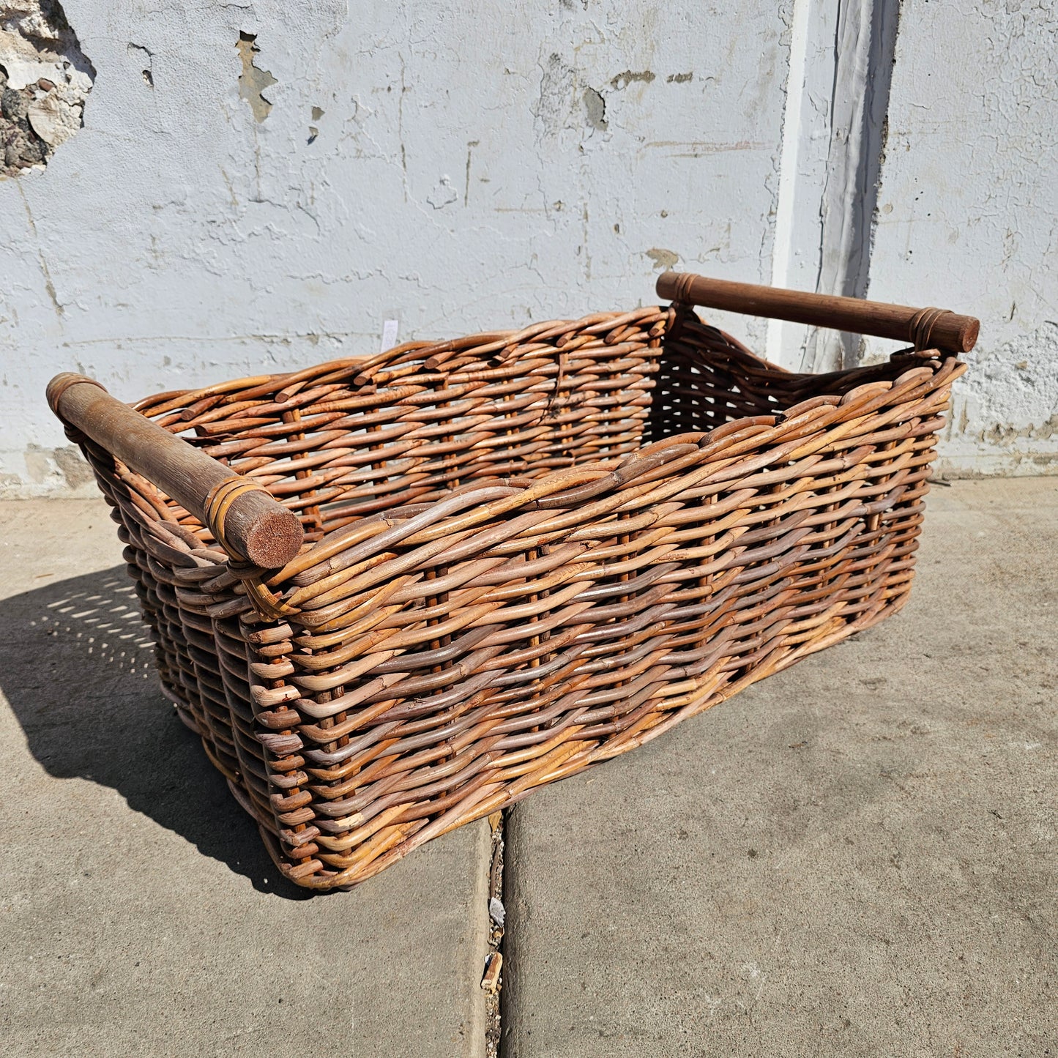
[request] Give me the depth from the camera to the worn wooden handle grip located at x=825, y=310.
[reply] approximately 127.6 centimetres
